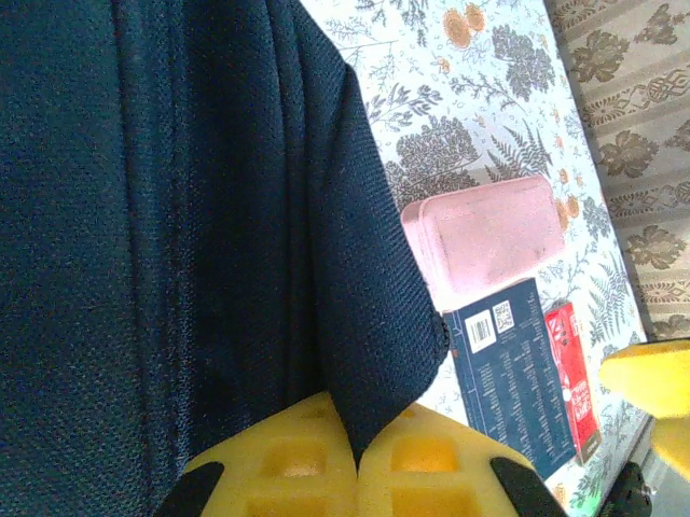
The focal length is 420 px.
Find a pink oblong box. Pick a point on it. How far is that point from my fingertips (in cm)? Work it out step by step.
Where the fingertips would meet: at (356, 412), depth ≈ 9.4 cm
Pink oblong box: at (485, 231), depth ≈ 35.1 cm
Ahead = object depth - fingertip depth = 35.1 - 9.4 = 25.7 cm
Right of the fingertips ≈ 11.3 cm
Down from the fingertips ≈ -5.8 cm
Total distance = √(ahead² + right² + down²) = √(25.7² + 11.3² + (-5.8)²) = 28.7 cm
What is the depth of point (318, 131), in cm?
8.7
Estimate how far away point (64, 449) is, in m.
0.07
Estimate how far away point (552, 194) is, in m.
0.42
